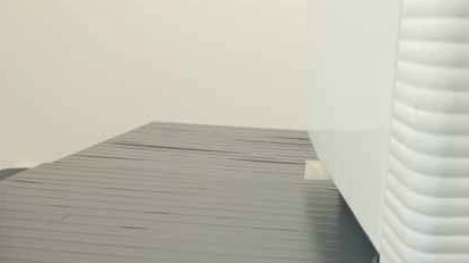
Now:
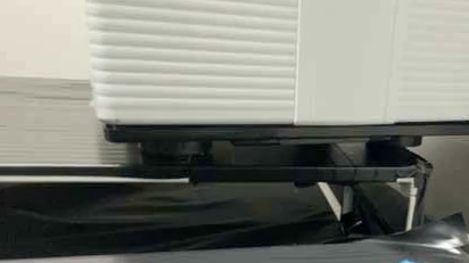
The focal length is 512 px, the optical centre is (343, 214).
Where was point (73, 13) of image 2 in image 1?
[261, 66]
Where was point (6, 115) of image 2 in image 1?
[212, 199]
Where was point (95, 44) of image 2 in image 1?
[421, 195]
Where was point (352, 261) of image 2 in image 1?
out of view
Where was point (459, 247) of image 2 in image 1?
out of view
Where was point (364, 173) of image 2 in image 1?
out of view
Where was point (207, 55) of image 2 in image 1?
out of view
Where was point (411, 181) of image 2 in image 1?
out of view
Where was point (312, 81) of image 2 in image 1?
out of view
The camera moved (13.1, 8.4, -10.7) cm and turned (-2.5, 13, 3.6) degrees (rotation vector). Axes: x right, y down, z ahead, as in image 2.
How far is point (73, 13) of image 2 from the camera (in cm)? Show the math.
Same point in image 1: (261, 66)
Lens distortion: small
With the camera's turn undone = (261, 66) rotated by (2.5, -13, -3.6) degrees = (122, 40)
Disparity in x = 122 − 73 = 49 px
Pixels from centre = 122 − 343 = -221 px
Depth = (focal length × move right − pixels from centre × move ahead) / disparity = (512 × 13.1 − (-221) × (-10.7)) / 49 = (6707.2 − 2364.7) / 49 = 4342.5 / 49 = 88.6 cm
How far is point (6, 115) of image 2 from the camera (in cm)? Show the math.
Same point in image 1: (212, 199)
Lens distortion: small
With the camera's turn undone = (212, 199) rotated by (2.5, -13, -3.6) degrees = (76, 187)
Disparity in y = 187 − 115 = 72 px
Pixels from centre = 187 − 214 = -27 px
Depth = (focal length × move down − pixels from centre × move ahead) / disparity = (512 × 8.4 − (-27) × (-10.7)) / 72 = (4300.8 − 288.9) / 72 = 4011.9 / 72 = 55.7 cm
